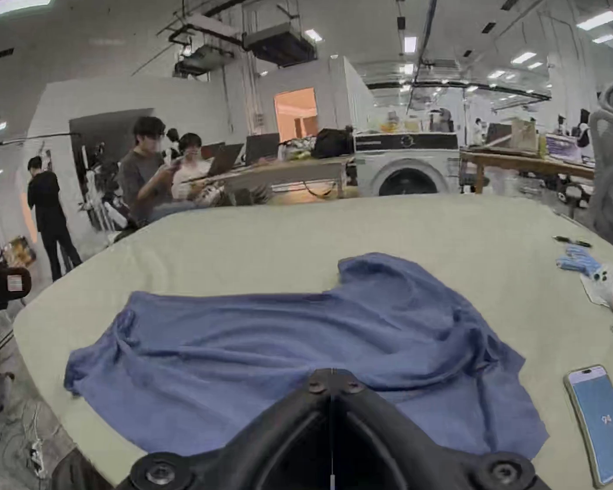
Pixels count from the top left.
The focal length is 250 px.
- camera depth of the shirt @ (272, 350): 0.303 metres.
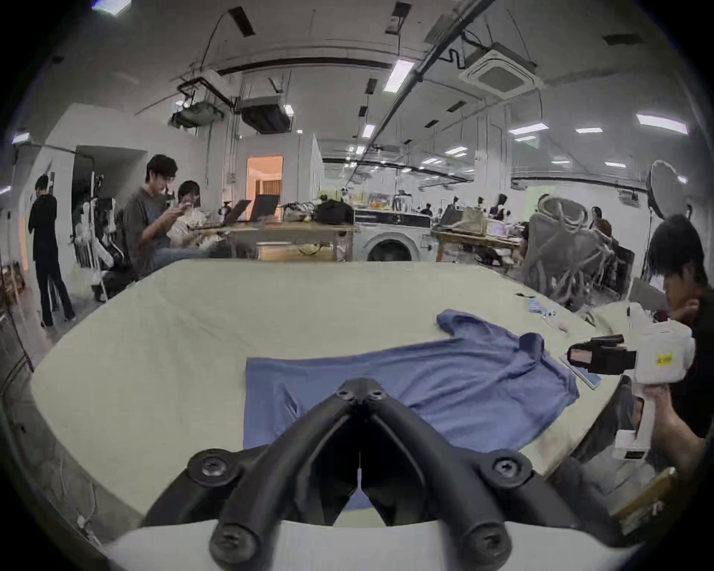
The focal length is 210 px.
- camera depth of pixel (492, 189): 5.329 metres.
